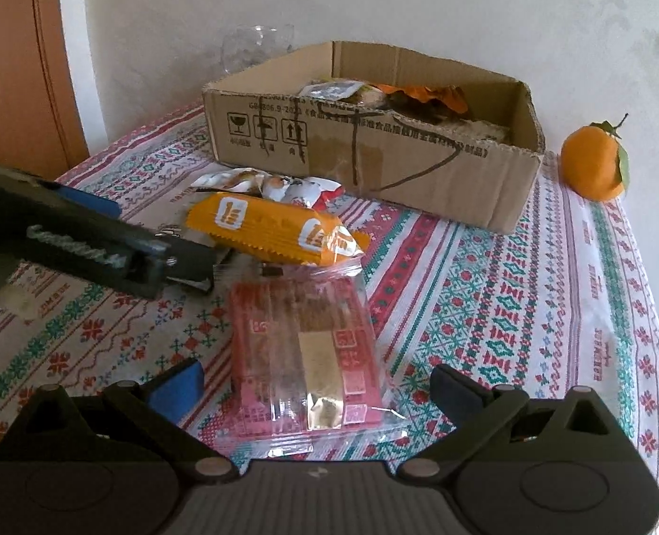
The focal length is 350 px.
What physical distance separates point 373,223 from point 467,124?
6.68 inches

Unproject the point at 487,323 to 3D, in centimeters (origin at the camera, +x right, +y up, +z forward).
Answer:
(8.7, -3.0, 17.7)

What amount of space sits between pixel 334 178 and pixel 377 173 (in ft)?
0.11

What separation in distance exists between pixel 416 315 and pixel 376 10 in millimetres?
406

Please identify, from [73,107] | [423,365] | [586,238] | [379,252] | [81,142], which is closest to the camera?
[423,365]

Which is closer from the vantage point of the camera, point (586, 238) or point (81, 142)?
point (586, 238)

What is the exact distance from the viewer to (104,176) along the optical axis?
0.923ft

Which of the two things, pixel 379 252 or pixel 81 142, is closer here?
pixel 379 252

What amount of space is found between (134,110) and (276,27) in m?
0.47

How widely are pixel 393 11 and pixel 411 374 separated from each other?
1.413ft

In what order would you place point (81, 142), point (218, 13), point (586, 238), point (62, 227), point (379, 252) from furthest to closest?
point (81, 142) → point (218, 13) → point (586, 238) → point (379, 252) → point (62, 227)

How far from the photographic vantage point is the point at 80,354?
0.15 m

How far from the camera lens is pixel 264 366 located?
12.9 cm

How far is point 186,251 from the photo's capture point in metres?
0.15

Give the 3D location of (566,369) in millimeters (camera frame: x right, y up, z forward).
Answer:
(131, -54, 155)

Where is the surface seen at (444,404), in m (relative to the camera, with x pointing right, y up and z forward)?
(0.041, -0.048, 0.113)

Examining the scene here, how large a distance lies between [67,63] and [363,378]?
0.97m

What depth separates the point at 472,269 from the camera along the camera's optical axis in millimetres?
206

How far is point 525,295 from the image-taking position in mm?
192

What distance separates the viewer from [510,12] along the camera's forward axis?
28.9 centimetres

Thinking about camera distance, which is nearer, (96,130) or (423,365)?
(423,365)

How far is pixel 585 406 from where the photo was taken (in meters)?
0.07

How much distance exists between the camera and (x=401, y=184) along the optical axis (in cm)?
22.7
